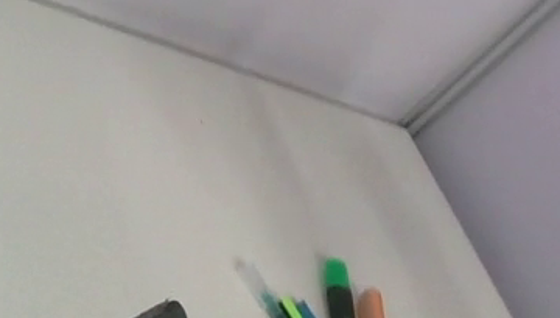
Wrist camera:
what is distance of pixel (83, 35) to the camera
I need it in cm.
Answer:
64.0 cm
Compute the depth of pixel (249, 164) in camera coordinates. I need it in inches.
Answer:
26.7 in
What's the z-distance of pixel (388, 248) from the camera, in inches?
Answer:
29.2 in
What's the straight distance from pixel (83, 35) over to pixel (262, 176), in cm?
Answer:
20.1 cm
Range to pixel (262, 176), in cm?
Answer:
67.5 cm
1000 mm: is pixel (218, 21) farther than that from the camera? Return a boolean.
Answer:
false
